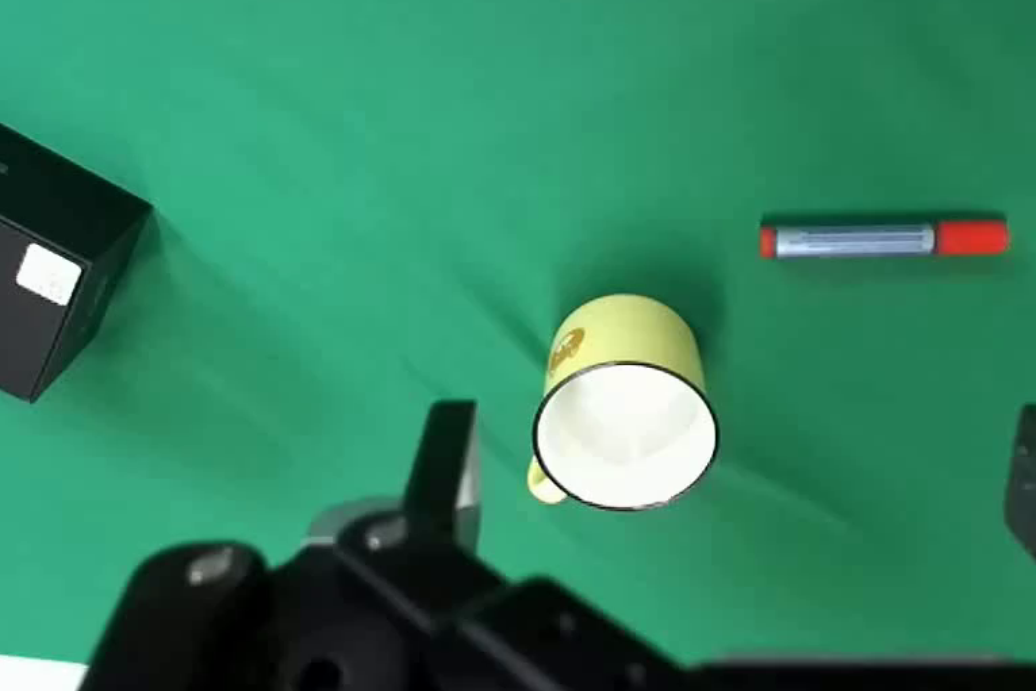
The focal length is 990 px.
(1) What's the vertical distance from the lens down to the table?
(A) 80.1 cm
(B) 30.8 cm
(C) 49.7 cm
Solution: C
